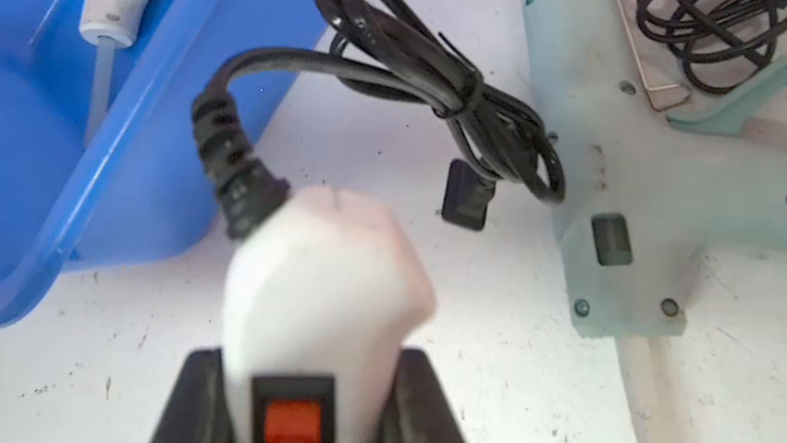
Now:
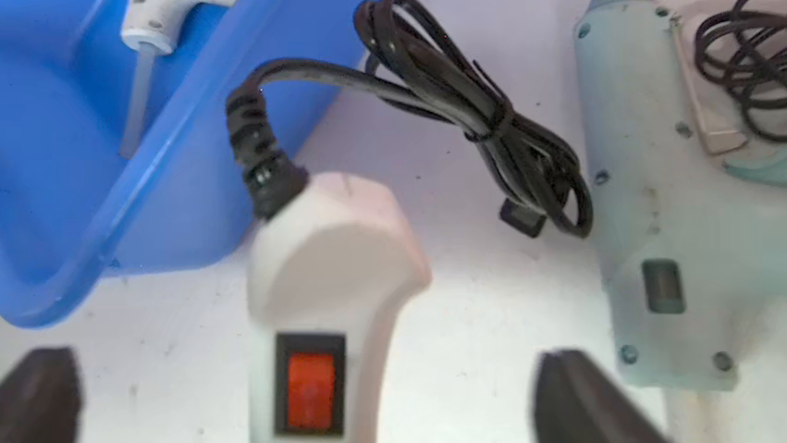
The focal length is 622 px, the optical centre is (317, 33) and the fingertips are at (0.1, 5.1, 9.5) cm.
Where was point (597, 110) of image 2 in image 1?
[545, 74]
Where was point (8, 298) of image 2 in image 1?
out of view
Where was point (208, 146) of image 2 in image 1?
[165, 134]
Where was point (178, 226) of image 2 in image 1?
[140, 216]
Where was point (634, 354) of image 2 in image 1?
[587, 308]
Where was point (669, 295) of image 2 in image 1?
[619, 248]
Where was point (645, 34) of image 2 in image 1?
out of view
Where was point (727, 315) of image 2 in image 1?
[673, 263]
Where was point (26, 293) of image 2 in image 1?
out of view
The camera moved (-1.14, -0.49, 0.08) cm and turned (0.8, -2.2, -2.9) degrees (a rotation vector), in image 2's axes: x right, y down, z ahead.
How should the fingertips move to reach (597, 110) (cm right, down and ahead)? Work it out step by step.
In image 1: (545, 74)
Lens distortion: small
Corrected for the turn = (545, 74) rotated by (-0.8, 2.2, 2.9) degrees = (570, 96)
Shift in x = 570 - 597 = -27 px
Pixels from centre = 570 - 317 = 253 px
Depth = (focal length * move right - pixels from centre * move ahead) / shift = (622 * (-1.14) - 253 * 0.08) / (-27) = (-709.08 - 20.24) / (-27) = -729.32 / (-27) = 27.0 cm
Right of the camera ~ 12.2 cm
Down from the camera ~ 3.1 cm
Offset = (right, down, depth) - fingertips = (12.2, 3.1, 27.0) - (0.1, 5.1, 9.5) = (12.1, -2.0, 17.5) cm
Would the fingertips close on that exact spot? no
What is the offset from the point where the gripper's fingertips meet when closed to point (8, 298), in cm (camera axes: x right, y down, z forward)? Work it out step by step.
In image 1: out of view, so can't triangulate
Depth ~ 27.4 cm
Right of the camera ~ -13.6 cm
Down from the camera ~ 10.9 cm
Offset = (right, down, depth) - fingertips = (-13.6, 10.9, 27.4) - (0.1, 5.1, 9.5) = (-13.7, 5.8, 17.9) cm
Would the fingertips close on that exact spot? no
